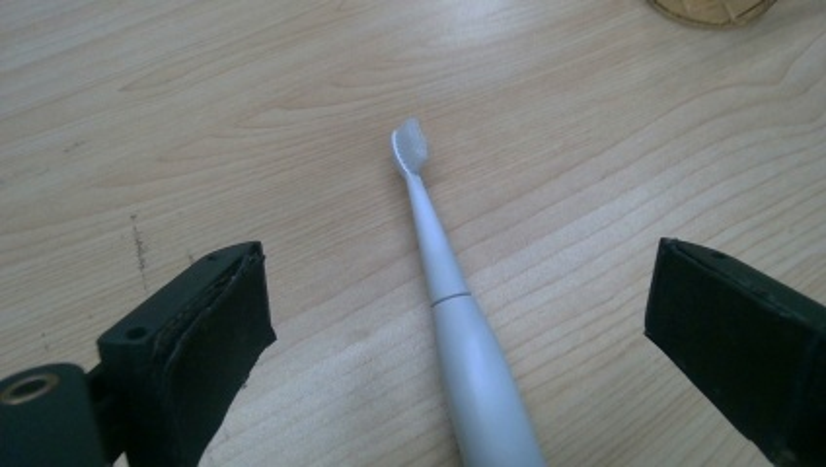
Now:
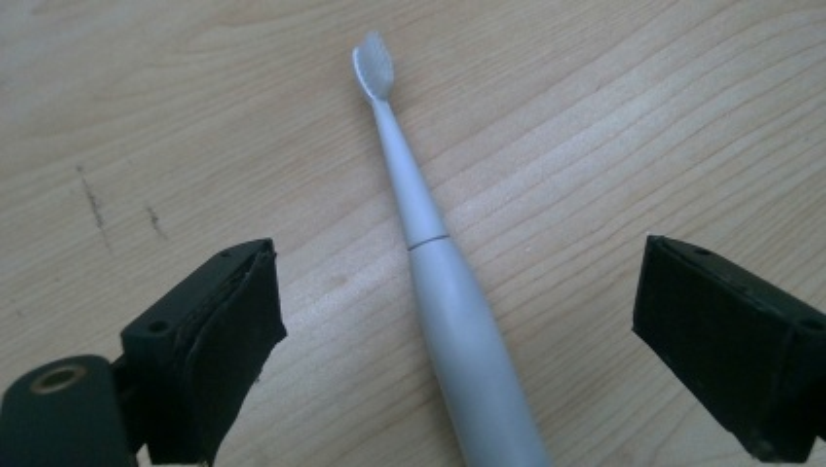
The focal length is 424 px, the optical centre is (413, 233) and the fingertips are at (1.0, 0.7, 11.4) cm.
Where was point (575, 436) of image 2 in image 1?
out of view
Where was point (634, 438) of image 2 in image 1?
out of view
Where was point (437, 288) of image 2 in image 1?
[458, 340]
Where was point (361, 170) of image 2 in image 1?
[390, 234]
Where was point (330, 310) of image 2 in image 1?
[351, 362]
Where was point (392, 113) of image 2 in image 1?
[423, 186]
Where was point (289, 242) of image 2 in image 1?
[318, 294]
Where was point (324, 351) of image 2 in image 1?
[341, 404]
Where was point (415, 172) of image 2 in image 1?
[442, 235]
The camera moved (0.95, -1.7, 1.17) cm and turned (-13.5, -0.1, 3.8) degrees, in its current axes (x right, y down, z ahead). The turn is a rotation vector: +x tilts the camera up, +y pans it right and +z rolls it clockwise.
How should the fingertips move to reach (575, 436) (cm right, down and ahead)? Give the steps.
Same point in image 1: out of view, so can't triangulate
Depth ≈ 14.5 cm
Right of the camera = (x - centre x) × depth / focal length = (575 - 413) × 14.5 / 424 = 5.5 cm
Down from the camera = (y - centre y) × depth / focal length = (436 - 233) × 14.5 / 424 = 6.9 cm
From the fingertips = (right, down, depth) - fingertips = (5.5, 6.9, 14.5) - (1.0, 0.7, 11.4) = (4.5, 6.2, 3.1) cm
Between the fingers? no
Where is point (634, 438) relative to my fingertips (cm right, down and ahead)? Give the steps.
Same point in image 1: out of view, so can't triangulate
Depth ≈ 14.4 cm
Right of the camera = (x - centre x) × depth / focal length = (634 - 413) × 14.4 / 424 = 7.5 cm
Down from the camera = (y - centre y) × depth / focal length = (438 - 233) × 14.4 / 424 = 7.0 cm
From the fingertips = (right, down, depth) - fingertips = (7.5, 7.0, 14.4) - (1.0, 0.7, 11.4) = (6.5, 6.3, 3.0) cm
Between the fingers? no
